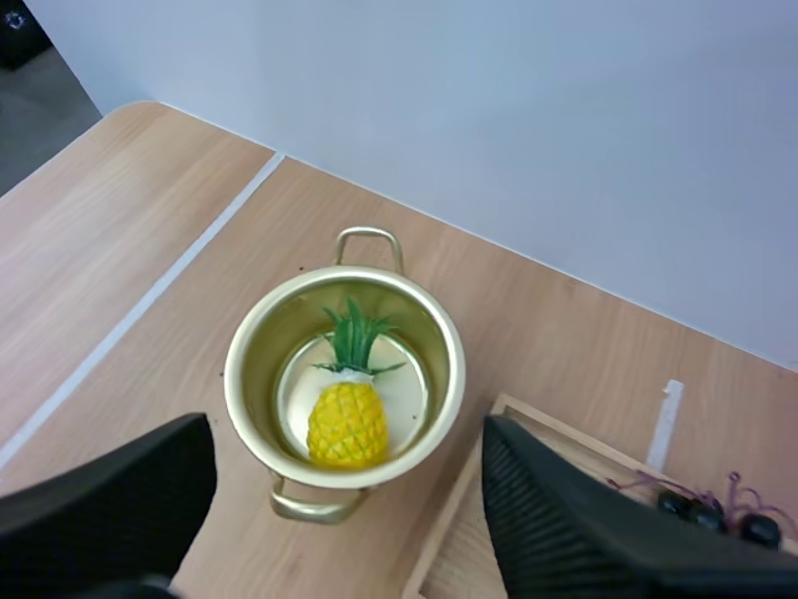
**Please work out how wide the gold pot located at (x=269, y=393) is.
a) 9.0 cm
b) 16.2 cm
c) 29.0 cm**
b) 16.2 cm

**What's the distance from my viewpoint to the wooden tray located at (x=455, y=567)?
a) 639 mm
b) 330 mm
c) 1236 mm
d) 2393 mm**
b) 330 mm

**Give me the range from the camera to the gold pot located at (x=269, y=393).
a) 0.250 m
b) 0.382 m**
b) 0.382 m

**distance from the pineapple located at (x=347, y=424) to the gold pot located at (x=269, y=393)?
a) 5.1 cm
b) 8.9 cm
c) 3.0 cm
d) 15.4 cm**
b) 8.9 cm

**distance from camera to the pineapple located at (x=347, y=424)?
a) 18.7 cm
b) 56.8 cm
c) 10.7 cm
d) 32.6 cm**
d) 32.6 cm

